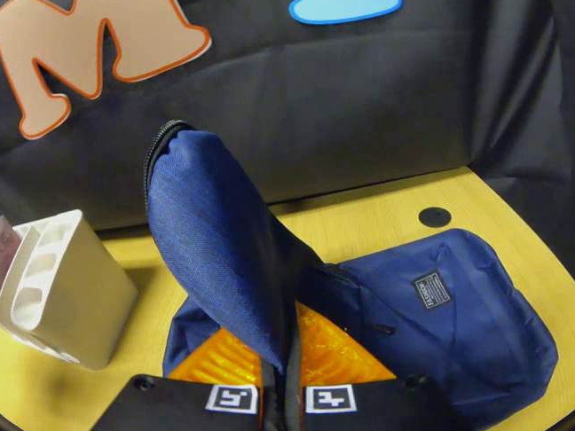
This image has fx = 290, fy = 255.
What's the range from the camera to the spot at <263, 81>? 34.9 centimetres
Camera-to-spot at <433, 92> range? 37.3 centimetres
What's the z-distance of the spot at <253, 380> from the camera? 8.3 centimetres
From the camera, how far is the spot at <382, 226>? 42.8 centimetres
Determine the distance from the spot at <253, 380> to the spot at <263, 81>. 38.2 centimetres
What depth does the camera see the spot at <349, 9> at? 28.1 centimetres
